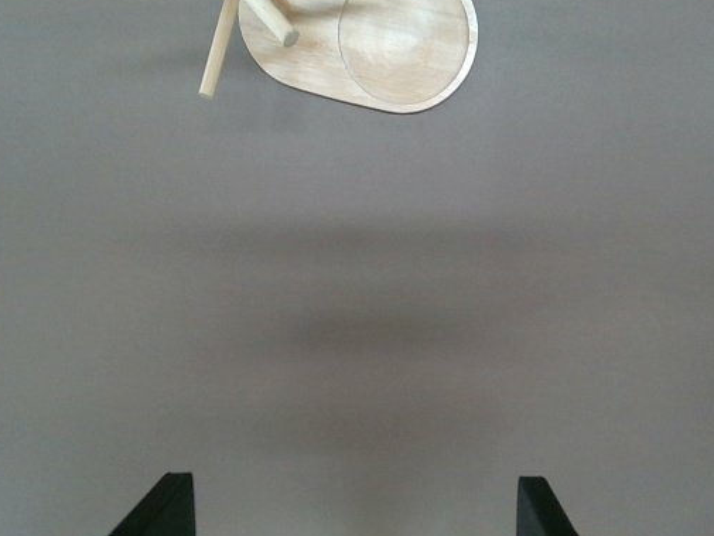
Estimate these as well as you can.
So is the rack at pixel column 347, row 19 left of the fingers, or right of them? Going by the photo, left.
